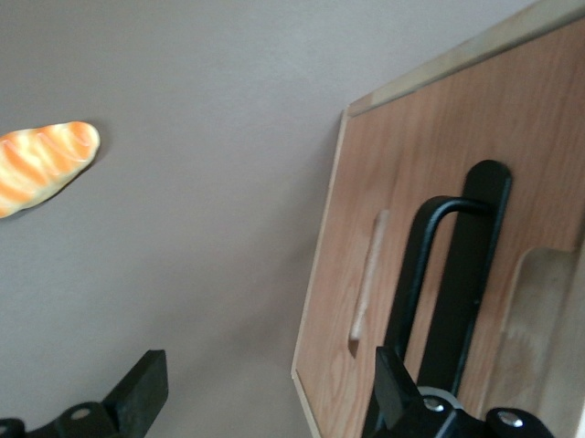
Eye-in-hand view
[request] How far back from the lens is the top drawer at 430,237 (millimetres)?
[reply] Around 163 mm.
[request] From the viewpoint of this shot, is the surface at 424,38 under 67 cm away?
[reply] Yes.
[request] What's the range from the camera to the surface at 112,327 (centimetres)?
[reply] Around 39.2 cm.
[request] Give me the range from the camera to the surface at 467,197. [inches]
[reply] The depth is 7.2 in.
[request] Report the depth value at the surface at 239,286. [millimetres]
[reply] Estimated at 416 mm.
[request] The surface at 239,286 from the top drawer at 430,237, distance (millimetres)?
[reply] Close to 291 mm.
